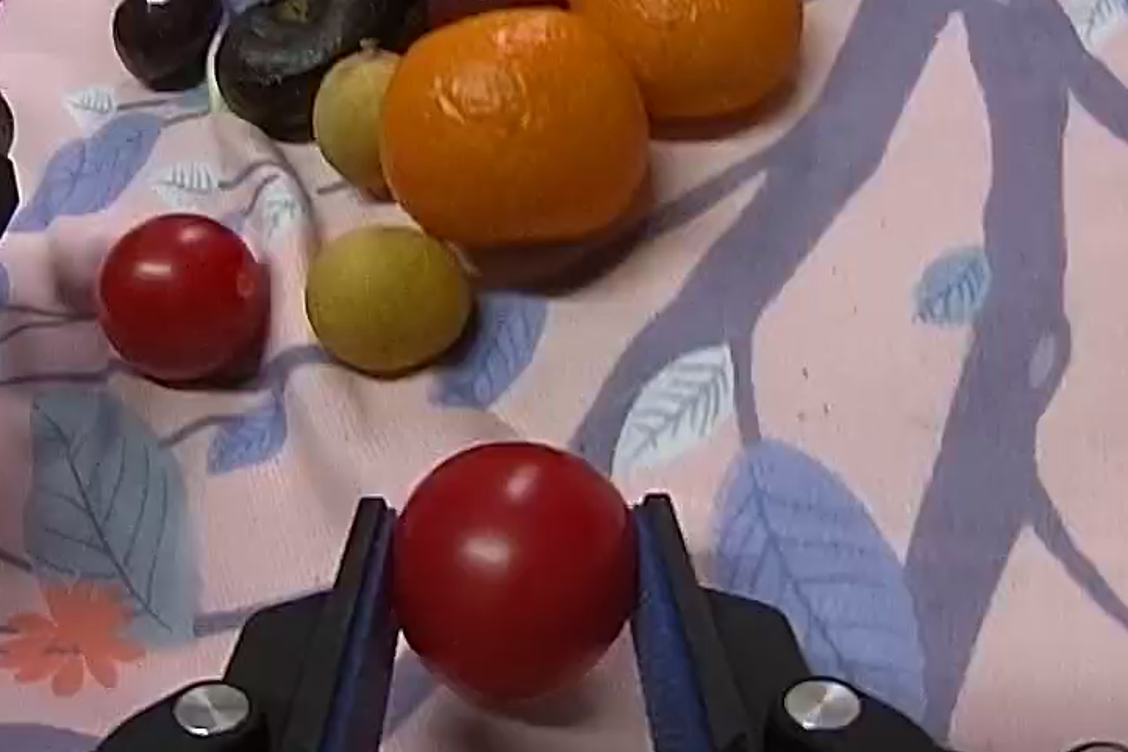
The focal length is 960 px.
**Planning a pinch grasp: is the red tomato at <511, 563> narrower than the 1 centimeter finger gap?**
no

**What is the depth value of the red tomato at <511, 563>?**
approximately 10.2 centimeters

